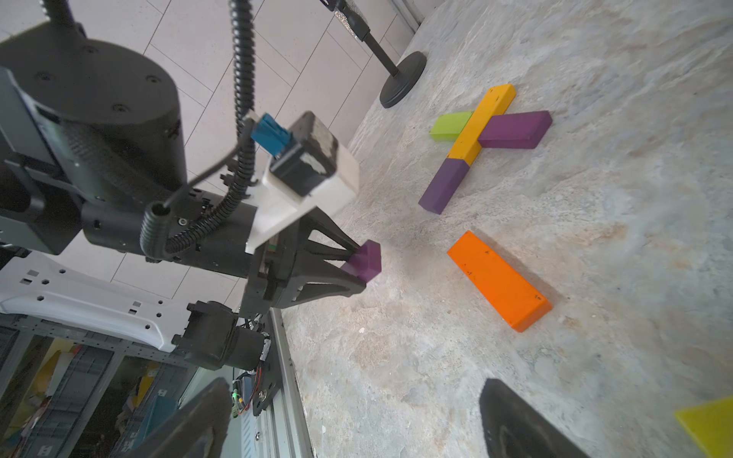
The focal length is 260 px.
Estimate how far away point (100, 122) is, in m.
0.125
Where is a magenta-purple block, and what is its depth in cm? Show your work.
Pixel: (362, 264)
Endpoints: (354, 275), (380, 249)
Size in the image = sqrt((380 - 354)**2 + (275 - 249)**2) = 37 px
Physical size ~ 3.6 cm
Depth = focal length * physical size / size in the image = 260 * 3.6 / 37 = 25.3 cm
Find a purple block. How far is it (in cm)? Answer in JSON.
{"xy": [517, 131], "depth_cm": 25.0}
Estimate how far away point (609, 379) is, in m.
0.145
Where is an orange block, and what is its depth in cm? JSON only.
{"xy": [517, 301], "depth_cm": 18.5}
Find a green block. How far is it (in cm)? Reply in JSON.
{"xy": [449, 126], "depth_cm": 34.0}
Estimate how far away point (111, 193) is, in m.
0.157
